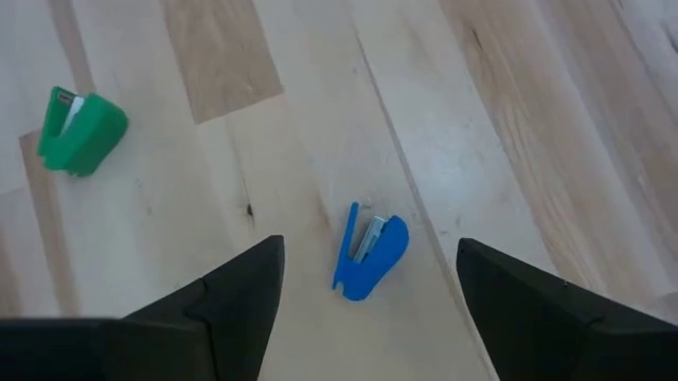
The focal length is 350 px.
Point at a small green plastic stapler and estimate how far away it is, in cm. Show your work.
Position in the image: (81, 130)
Endpoints: (72, 175), (93, 93)
Apparent span = √((93 − 72)² + (175 − 93)²) = 85 px
Actual span ≈ 3.9 cm
Depth = focal length × actual span / apparent span = 350 × 3.9 / 85 = 16.1 cm
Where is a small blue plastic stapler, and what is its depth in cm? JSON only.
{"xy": [367, 252], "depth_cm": 14.2}
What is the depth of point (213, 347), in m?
0.061
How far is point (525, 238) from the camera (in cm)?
15.2
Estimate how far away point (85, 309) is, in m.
0.159
